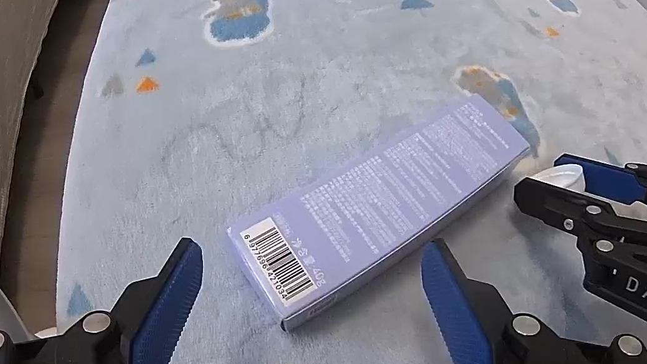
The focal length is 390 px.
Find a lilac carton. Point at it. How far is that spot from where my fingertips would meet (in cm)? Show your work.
Where the fingertips would meet: at (311, 258), depth ~ 13.1 cm
Lilac carton: at (381, 208), depth ~ 15.6 cm
Ahead = object depth - fingertip depth = 15.6 - 13.1 = 2.5 cm
Right of the fingertips ~ 2.9 cm
Down from the fingertips ~ -1.4 cm
Straight-line distance = sqrt(ahead**2 + right**2 + down**2) = sqrt(2.5**2 + 2.9**2 + (-1.4)**2) = 4.1 cm
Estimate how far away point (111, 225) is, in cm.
17.9
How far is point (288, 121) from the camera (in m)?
0.22
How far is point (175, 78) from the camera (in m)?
0.24
